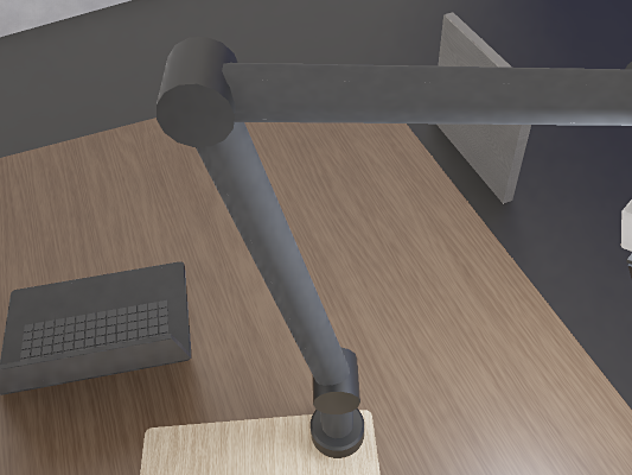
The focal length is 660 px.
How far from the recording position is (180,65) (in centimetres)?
54.3

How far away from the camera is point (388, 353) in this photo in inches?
45.39

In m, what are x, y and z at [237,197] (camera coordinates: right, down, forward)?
(-0.075, -0.038, 0.630)

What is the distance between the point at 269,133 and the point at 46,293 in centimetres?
63.1

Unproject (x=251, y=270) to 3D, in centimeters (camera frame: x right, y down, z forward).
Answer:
(-12.7, 6.4, 129.4)

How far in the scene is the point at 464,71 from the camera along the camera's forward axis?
572mm

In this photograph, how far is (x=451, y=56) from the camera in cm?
233.2

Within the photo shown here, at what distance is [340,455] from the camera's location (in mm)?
1016

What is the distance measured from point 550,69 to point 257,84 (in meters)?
0.26

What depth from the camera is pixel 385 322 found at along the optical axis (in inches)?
47.13

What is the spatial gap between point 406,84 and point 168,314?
0.79 meters

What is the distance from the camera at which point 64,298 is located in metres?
1.25

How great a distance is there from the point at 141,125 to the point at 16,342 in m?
0.65

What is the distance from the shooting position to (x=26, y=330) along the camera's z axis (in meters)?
1.20

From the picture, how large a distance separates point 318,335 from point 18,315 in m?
0.70

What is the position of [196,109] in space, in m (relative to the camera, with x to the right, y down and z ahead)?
(-0.099, -0.105, 0.540)

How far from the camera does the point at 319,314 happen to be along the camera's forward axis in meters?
0.79

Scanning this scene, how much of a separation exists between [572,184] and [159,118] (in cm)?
208.5
